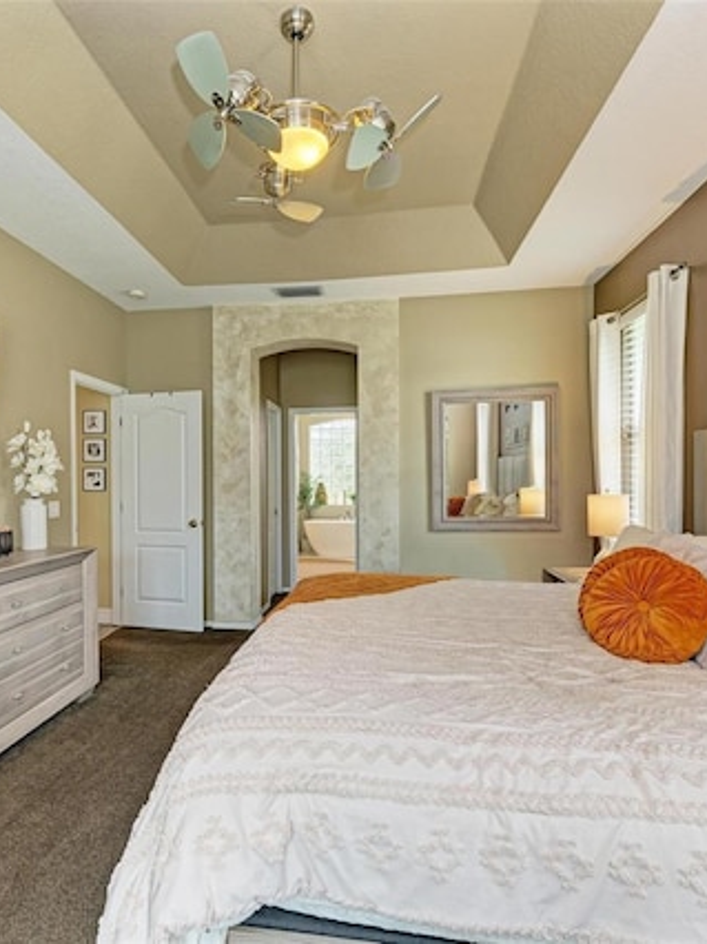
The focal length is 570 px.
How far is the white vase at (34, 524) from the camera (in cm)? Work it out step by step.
Opposite edges: (33, 497), (33, 551)
Real span ≈ 33.2 cm
Span in pixels = 551 - 497 = 54 px
Distance from the camera = focal length * real span / span in pixels = 570 * 33.2 / 54 = 350.4 cm
